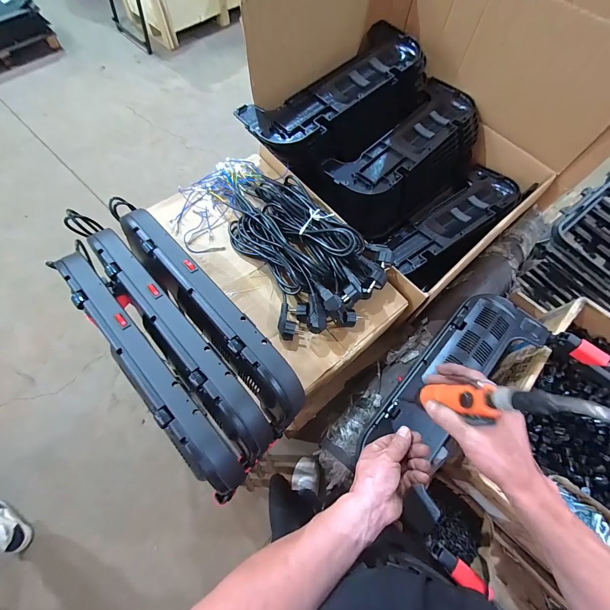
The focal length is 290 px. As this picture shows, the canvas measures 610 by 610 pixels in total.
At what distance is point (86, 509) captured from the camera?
1.261 meters

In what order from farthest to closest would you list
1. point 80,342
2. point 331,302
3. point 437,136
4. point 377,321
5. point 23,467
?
point 80,342
point 23,467
point 437,136
point 377,321
point 331,302

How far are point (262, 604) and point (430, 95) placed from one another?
1098 mm

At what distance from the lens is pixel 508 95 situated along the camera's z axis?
74.0cm

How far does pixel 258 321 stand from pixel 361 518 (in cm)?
35.9

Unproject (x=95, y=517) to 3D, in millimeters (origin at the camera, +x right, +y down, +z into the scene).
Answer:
(-910, 923, 1274)

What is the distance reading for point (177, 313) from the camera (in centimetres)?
45.7

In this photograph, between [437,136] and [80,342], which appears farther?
[80,342]

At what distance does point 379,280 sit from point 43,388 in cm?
170.9

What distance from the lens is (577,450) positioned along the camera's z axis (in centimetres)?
68.4

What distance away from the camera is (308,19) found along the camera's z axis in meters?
0.613

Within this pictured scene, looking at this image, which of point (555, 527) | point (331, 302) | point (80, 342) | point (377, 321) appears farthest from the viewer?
point (80, 342)

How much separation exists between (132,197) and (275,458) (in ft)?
5.362

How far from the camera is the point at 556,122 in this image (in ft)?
2.289

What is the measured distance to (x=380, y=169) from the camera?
0.681 metres

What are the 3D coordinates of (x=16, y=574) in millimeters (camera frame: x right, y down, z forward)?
(-1102, 1029, 1121)

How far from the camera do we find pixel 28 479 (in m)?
1.239

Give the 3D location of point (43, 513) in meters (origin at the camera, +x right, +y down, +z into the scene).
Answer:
(-1.064, 0.847, 1.194)

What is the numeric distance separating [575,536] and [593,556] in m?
0.018

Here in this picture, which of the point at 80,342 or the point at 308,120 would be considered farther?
the point at 80,342

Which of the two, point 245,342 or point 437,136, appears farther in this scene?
point 437,136

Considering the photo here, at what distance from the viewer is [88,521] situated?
4.130ft

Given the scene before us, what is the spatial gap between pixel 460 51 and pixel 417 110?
0.538ft
